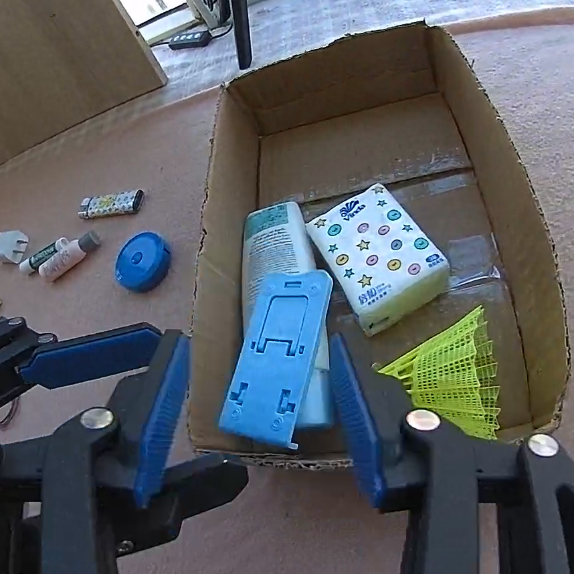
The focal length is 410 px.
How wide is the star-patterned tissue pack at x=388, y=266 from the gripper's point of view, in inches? It measures about 2.1 in.
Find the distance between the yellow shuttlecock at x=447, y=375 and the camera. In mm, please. Approximately 144 mm.
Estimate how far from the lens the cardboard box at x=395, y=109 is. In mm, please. Approximately 292 mm.
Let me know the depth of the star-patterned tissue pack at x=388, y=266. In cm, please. 20.3 cm, roughly.
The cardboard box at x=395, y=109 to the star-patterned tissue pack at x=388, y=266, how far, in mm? About 148 mm.
